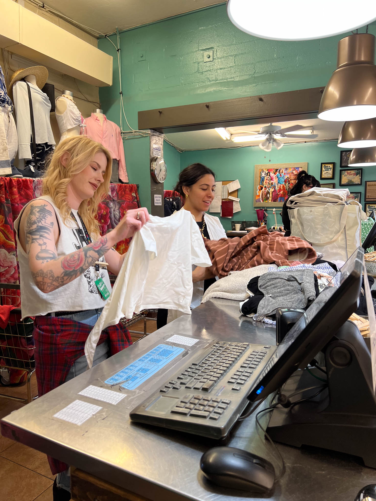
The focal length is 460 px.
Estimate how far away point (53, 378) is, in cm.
134.2
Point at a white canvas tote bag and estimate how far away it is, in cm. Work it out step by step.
Pixel: (329, 228)
Edge pixels: (288, 216), (360, 236)
Apparent span = sqrt((360 - 288)^2 + (236 - 216)^2) = 75 px
Physical span: about 38.6 cm
Depth = focal length * physical span / apparent span = 460 * 38.6 / 75 = 236.7 cm
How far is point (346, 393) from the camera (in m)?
0.774
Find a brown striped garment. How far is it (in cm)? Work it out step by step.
Pixel: (257, 251)
Edge pixels: (209, 254), (311, 246)
Apparent span = sqrt((311 - 209)^2 + (254 - 246)^2) = 102 px
Physical span: about 42.3 cm
Depth = focal length * physical span / apparent span = 460 * 42.3 / 102 = 190.8 cm
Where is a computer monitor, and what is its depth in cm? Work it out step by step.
Pixel: (314, 328)
Edge pixels: (255, 400), (363, 251)
Apparent span = sqrt((363 - 255)^2 + (400 - 251)^2) = 184 px
Physical span: about 29.4 cm
Depth = focal length * physical span / apparent span = 460 * 29.4 / 184 = 73.5 cm
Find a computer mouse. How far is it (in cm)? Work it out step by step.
Pixel: (237, 470)
Edge pixels: (200, 460), (274, 480)
Apparent span = sqrt((274 - 200)^2 + (480 - 460)^2) = 77 px
Physical span: about 11.8 cm
Depth = focal length * physical span / apparent span = 460 * 11.8 / 77 = 70.5 cm
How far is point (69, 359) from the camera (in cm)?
132.5
